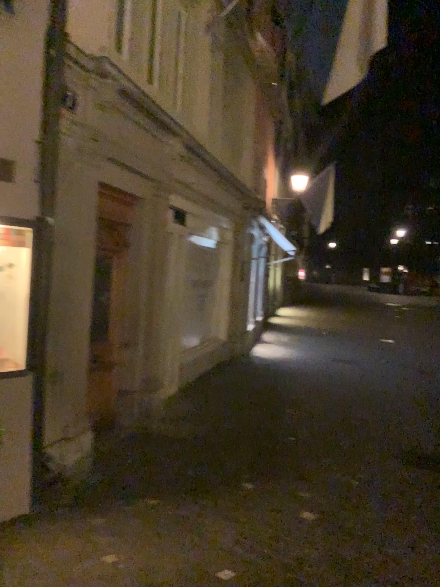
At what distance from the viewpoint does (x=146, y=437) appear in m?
4.89

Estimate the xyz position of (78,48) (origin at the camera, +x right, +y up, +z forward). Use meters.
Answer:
(-0.98, 1.65, 3.40)

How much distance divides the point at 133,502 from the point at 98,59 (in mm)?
3190

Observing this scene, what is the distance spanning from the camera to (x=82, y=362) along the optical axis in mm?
3918

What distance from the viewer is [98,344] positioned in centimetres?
486

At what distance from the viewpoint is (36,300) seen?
10.5ft

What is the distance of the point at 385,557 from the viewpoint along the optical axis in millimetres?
3086

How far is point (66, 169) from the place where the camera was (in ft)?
11.3

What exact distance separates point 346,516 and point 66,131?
340cm

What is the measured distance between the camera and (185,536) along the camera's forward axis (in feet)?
10.2

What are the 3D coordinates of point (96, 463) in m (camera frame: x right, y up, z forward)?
(-1.04, -1.49, 4.14)

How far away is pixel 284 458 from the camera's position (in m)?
4.68

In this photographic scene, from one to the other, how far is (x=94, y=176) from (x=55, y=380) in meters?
1.62

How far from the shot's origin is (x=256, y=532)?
3.26 metres

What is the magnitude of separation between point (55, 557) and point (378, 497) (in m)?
2.51

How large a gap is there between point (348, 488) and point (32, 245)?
313 cm

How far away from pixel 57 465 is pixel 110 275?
1921mm

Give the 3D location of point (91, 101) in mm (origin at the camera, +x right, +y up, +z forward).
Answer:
(-945, 1379, 3641)
